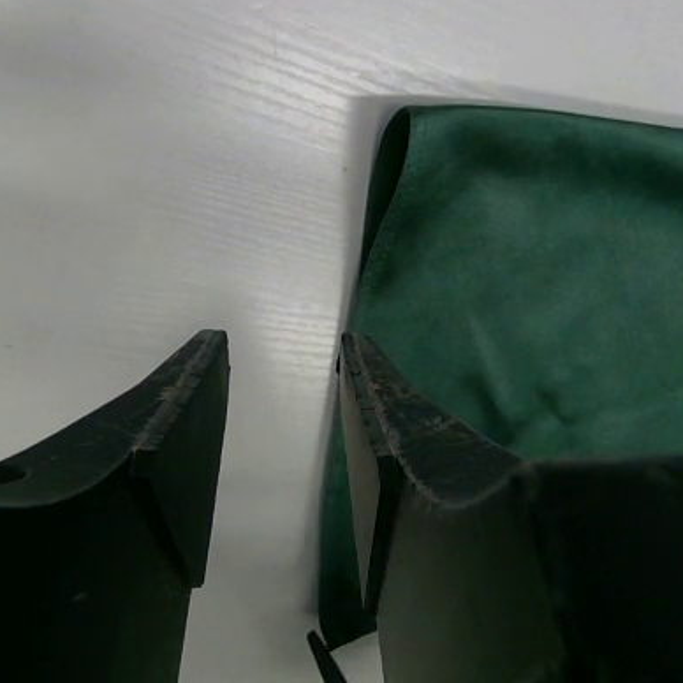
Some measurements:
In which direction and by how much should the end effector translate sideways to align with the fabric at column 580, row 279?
The arm's lateral step to align the jaws with the fabric at column 580, row 279 is 129 mm to the right.

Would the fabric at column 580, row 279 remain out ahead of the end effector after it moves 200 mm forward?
No

